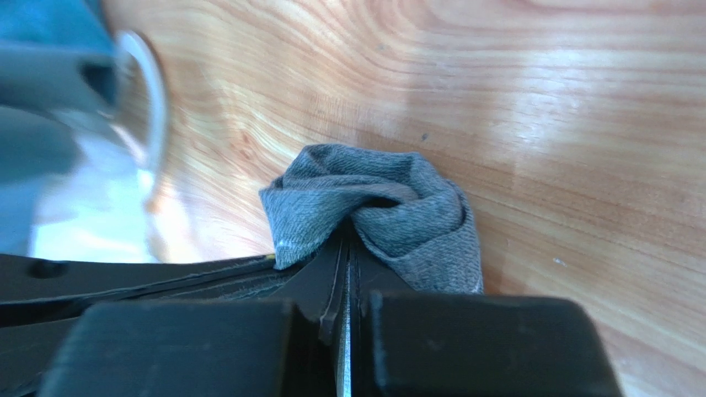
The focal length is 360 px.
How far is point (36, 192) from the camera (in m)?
0.261
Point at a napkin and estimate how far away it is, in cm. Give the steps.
Location: (389, 207)
Edge pixels: (262, 203), (475, 228)
Size in the image = sqrt((475 - 262)**2 + (228 - 203)**2) = 214 px
True size ~ 7.5 cm
Distance from the camera = focal length * true size / size in the image = 360 * 7.5 / 214 = 12.6 cm
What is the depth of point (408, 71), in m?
0.121
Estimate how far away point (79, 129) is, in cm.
31.0
